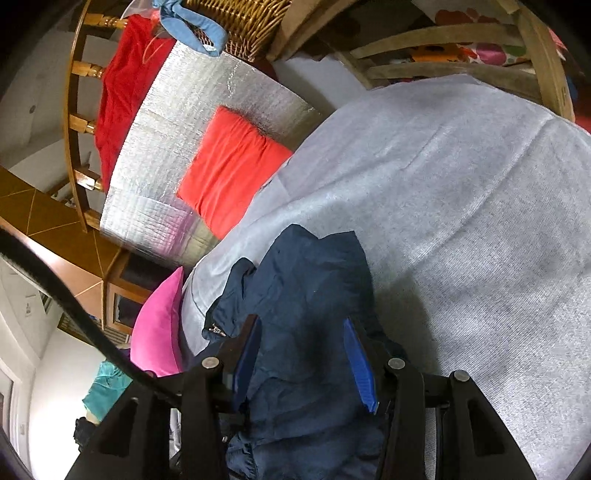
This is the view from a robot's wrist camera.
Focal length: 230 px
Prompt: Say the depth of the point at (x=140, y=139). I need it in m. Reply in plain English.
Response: Looks like 0.594 m.

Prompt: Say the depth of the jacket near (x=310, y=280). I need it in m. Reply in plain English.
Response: Looks like 0.214 m.

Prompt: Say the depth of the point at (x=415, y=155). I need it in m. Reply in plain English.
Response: Looks like 0.210 m.

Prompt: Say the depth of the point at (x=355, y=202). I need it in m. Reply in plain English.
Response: Looks like 0.265 m.

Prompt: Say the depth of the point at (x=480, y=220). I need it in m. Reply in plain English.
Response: Looks like 0.133 m.

